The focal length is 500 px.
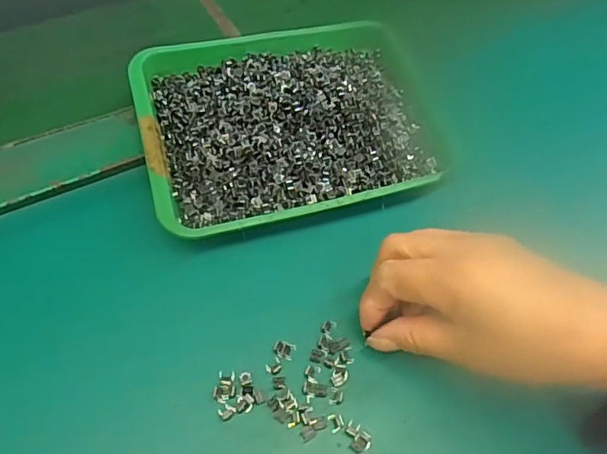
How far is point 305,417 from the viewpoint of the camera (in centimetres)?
26.8

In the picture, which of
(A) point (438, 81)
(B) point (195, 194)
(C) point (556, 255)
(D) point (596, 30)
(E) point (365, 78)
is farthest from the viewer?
(A) point (438, 81)

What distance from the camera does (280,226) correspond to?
1.064 feet

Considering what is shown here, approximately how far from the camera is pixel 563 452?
265 millimetres

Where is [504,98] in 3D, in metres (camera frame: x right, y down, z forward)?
(0.352, -0.225, 0.880)

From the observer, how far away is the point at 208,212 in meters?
0.326

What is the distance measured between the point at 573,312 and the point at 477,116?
30.19 inches

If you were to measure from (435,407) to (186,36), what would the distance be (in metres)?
0.373

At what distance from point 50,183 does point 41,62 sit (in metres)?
0.162

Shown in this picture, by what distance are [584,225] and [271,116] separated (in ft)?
2.133

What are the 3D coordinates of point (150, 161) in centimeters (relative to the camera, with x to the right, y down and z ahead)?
(-10.0, -4.3, 32.9)

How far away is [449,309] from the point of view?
242 mm

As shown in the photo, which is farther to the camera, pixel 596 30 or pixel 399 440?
pixel 596 30

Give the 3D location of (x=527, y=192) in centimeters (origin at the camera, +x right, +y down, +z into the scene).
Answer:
(39.2, -6.1, 87.8)

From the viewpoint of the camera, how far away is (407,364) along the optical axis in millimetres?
293

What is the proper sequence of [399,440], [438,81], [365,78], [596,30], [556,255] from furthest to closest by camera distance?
[438,81] → [556,255] → [596,30] → [365,78] → [399,440]

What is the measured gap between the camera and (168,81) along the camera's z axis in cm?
38.4

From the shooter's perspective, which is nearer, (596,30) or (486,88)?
(596,30)

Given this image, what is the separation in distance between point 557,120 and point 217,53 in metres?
0.633

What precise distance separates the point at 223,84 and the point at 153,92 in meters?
0.054

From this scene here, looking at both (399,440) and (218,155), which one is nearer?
(399,440)

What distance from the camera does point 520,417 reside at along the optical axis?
0.277 m

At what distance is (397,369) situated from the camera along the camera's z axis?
11.46 inches
